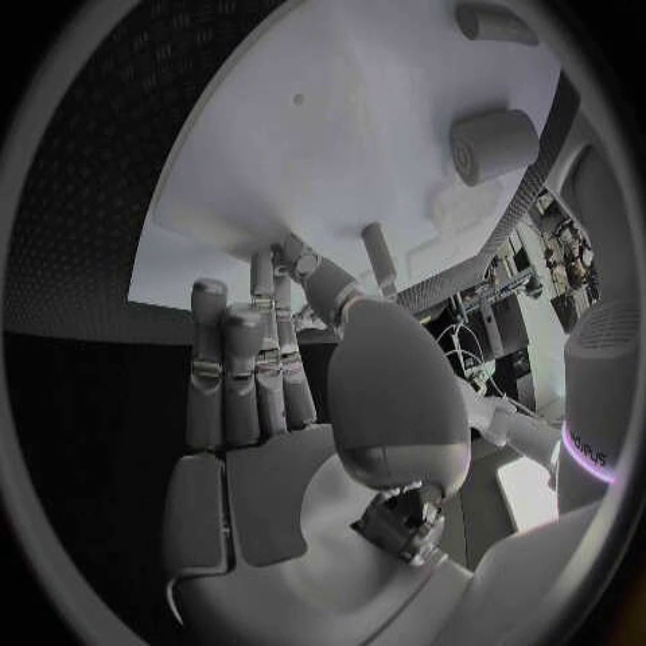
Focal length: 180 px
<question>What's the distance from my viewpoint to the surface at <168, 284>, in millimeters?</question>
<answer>126</answer>
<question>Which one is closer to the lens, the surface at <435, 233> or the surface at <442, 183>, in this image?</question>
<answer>surface at <442, 183></answer>
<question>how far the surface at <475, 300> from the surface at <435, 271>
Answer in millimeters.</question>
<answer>1092</answer>
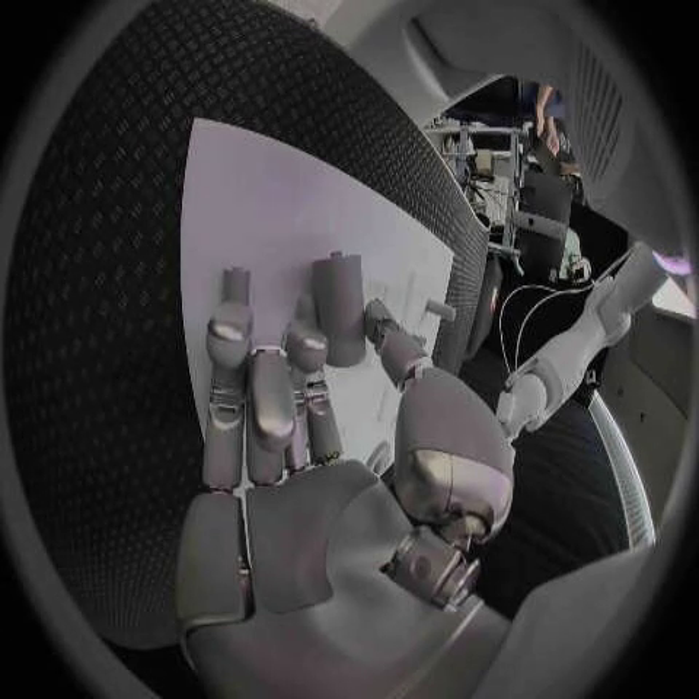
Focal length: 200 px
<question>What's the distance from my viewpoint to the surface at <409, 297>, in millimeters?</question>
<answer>234</answer>
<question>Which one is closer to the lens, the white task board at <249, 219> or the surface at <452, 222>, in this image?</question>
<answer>white task board at <249, 219></answer>
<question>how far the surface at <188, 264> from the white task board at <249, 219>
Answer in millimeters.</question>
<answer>40</answer>
